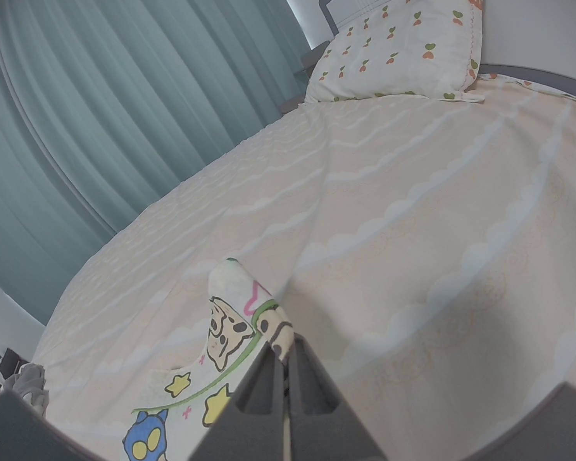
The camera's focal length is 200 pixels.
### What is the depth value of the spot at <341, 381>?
0.085 metres.

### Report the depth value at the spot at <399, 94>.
0.375 metres.

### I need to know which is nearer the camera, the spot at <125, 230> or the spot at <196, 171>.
The spot at <125, 230>.

